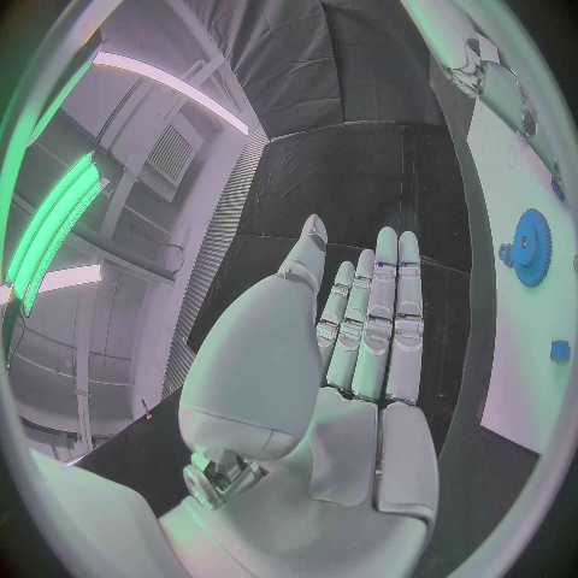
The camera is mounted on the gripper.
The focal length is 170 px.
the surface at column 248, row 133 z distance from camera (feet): 5
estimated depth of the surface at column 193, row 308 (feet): 4
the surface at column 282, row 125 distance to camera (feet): 4
